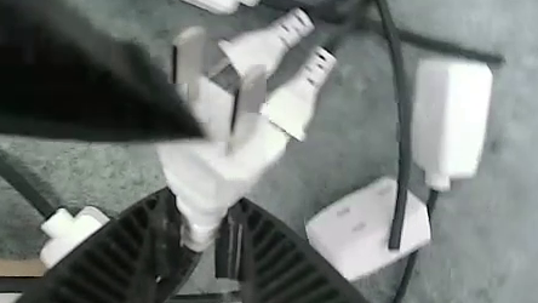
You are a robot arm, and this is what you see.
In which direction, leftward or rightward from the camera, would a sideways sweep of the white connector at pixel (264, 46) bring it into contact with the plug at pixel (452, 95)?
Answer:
rightward
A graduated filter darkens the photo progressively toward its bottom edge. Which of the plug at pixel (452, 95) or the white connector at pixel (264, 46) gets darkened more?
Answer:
the plug
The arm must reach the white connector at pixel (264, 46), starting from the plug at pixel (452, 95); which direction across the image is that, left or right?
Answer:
left
